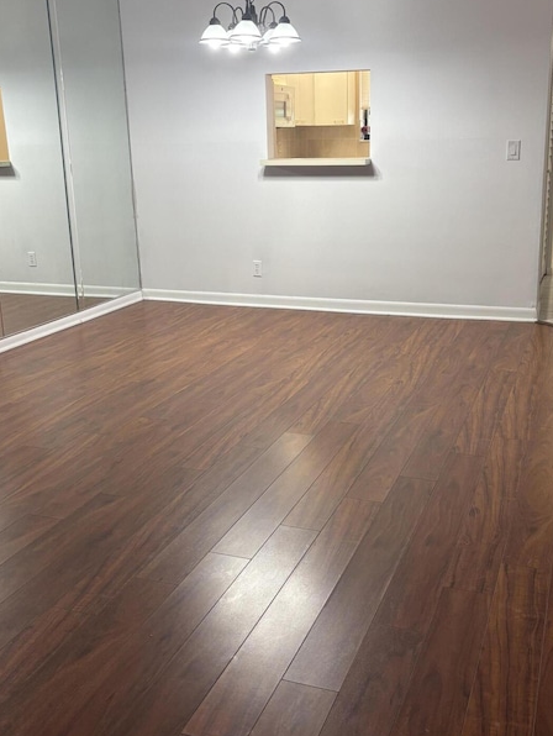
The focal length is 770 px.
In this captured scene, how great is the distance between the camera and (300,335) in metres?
5.42

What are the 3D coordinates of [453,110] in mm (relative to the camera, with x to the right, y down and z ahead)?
(1280, -1859, 5468)

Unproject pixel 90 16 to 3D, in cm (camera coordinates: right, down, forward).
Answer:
(-140, -266, 583)

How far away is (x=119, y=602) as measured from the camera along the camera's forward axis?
91.5 inches

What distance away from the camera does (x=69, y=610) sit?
2.29 m

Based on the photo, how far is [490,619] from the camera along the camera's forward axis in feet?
7.10

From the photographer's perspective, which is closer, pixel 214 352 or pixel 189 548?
pixel 189 548

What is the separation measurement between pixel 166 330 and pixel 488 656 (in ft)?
13.3

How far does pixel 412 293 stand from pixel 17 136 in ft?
9.95

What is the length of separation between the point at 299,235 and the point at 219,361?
1717 millimetres

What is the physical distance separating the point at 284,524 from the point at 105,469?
0.91m

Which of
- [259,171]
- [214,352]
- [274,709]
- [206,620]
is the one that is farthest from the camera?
[259,171]

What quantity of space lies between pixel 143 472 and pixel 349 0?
398cm

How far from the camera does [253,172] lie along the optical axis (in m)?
6.11

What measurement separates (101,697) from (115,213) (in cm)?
495

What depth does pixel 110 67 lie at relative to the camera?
6121 millimetres

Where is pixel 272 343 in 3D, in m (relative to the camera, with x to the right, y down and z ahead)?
(-0.03, -0.16, 5.20)

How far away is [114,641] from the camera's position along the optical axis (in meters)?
2.14

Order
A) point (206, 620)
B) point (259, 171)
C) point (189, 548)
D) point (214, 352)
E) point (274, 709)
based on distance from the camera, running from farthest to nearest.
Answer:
point (259, 171)
point (214, 352)
point (189, 548)
point (206, 620)
point (274, 709)

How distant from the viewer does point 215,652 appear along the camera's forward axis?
2.07 metres

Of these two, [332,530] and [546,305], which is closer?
[332,530]

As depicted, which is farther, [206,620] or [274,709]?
[206,620]

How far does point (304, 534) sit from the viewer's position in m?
2.69
